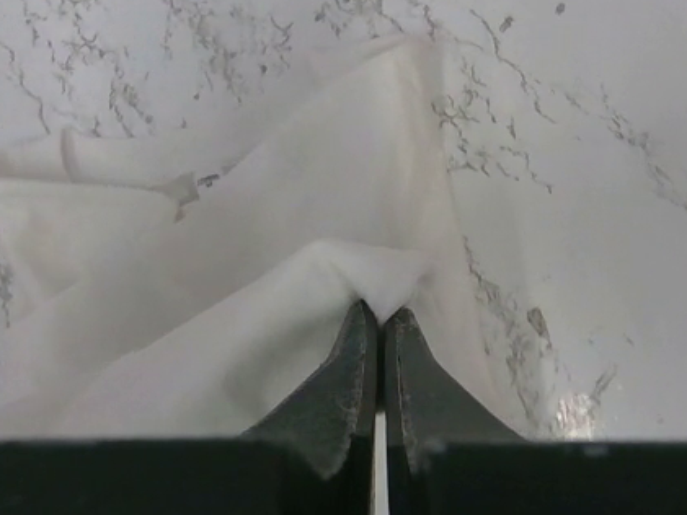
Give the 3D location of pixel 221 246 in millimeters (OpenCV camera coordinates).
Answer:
(-57, -5, 307)

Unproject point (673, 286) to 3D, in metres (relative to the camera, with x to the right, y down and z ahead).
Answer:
(0.149, 0.013, 0.278)

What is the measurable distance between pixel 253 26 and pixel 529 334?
0.671ft

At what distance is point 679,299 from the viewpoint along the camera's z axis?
0.909 feet

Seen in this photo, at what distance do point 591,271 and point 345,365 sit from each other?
0.695ft

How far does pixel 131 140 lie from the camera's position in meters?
0.329

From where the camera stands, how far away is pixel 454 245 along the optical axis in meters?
0.293

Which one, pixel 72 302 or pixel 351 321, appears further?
pixel 72 302

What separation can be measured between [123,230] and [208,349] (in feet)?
0.420

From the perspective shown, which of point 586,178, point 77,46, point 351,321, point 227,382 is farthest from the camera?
point 77,46

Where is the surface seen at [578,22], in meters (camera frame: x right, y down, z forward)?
(0.114, -0.114, 0.296)

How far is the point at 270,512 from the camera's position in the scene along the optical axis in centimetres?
3.5

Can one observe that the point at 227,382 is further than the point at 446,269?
No

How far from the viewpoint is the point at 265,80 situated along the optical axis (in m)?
0.320

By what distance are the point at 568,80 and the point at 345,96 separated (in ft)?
0.351

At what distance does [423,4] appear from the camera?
0.310 meters

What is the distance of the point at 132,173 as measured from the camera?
12.90 inches

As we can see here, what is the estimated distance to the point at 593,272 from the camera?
0.934 ft

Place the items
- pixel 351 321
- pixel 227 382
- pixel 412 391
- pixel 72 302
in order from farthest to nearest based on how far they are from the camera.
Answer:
pixel 72 302 > pixel 227 382 > pixel 351 321 > pixel 412 391

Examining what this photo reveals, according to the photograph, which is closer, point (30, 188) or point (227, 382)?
point (227, 382)

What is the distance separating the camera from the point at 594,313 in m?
0.283

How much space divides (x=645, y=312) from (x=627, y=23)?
0.453 ft

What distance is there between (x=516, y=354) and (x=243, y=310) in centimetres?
14.0
